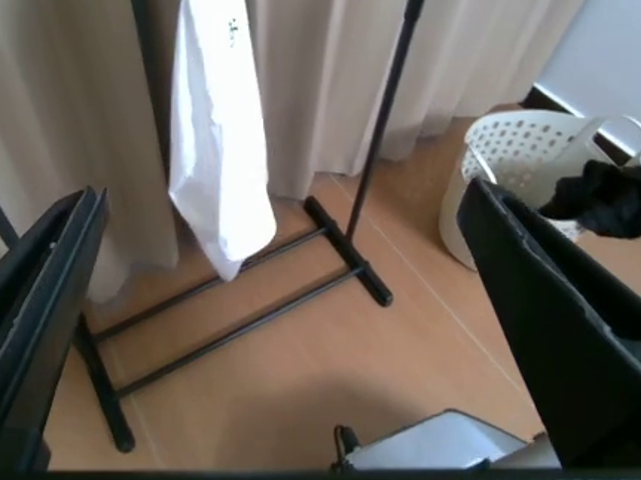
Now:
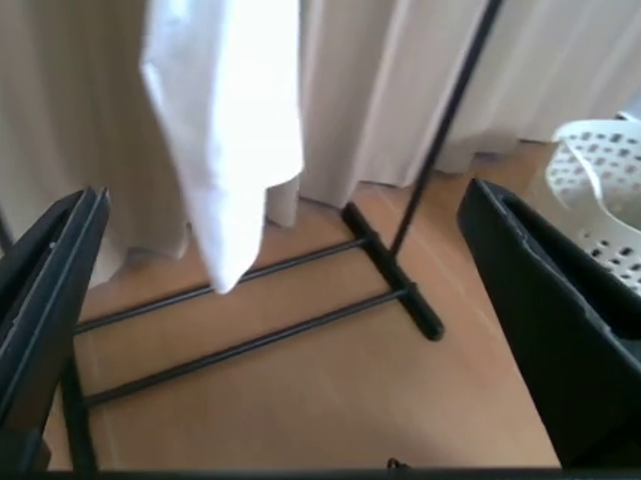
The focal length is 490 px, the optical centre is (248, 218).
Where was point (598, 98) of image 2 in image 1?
[514, 76]
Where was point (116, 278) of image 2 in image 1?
[123, 291]
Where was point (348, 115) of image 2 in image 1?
[299, 132]
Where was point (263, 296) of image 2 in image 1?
[249, 287]
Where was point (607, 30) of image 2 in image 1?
[511, 26]
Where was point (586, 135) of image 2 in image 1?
[496, 124]
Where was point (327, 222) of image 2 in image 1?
[292, 213]
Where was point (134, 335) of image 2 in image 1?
[146, 335]
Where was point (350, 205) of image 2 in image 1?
[309, 198]
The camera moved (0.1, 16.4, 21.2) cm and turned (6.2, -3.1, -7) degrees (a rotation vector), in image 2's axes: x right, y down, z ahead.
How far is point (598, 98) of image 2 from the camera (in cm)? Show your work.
Match in image 1: (514, 76)
Lens distortion: small
Corrected for the turn = (514, 76) rotated by (-6.2, 3.1, 7) degrees = (555, 163)
Parallax in y = 163 - 98 = 65 px
Pixels from centre = 163 - 218 = -55 px
Depth = (focal length * move down - pixels from centre * move ahead) / parallax = (490 * 16.4 - (-55) * 21.2) / 65 = (8036 - (-1166)) / 65 = 9202 / 65 = 141.6 cm
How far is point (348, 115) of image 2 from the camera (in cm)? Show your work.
Match in image 1: (299, 132)
Lens distortion: small
Corrected for the turn = (299, 132) rotated by (-6.2, 3.1, 7) degrees = (332, 194)
Parallax in y = 194 - 115 = 79 px
Pixels from centre = 194 - 218 = -24 px
Depth = (focal length * move down - pixels from centre * move ahead) / parallax = (490 * 16.4 - (-24) * 21.2) / 79 = (8036 - (-508.8)) / 79 = 8544.8 / 79 = 108.2 cm
